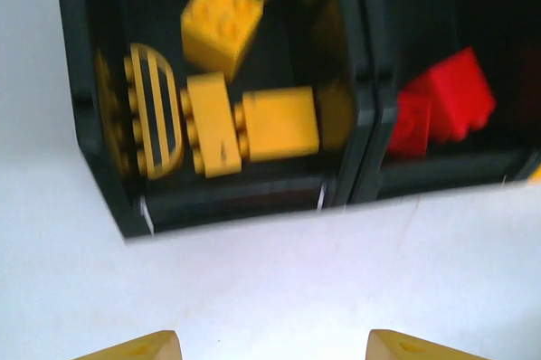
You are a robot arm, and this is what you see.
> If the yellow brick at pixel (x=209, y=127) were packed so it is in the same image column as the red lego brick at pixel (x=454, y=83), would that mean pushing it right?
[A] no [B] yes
[B] yes
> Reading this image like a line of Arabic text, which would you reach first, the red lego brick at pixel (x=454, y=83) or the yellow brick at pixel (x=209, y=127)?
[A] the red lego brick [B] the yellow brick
[A] the red lego brick
